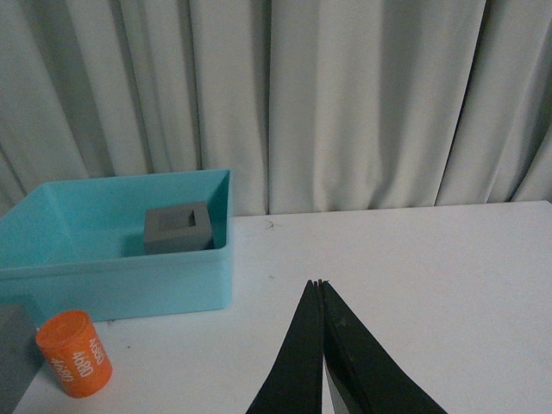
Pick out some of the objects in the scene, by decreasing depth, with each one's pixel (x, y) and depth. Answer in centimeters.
1. gray block: [187, 227], 46.4 cm
2. gray block: [21, 358], 35.3 cm
3. orange cylinder: [69, 341], 31.3 cm

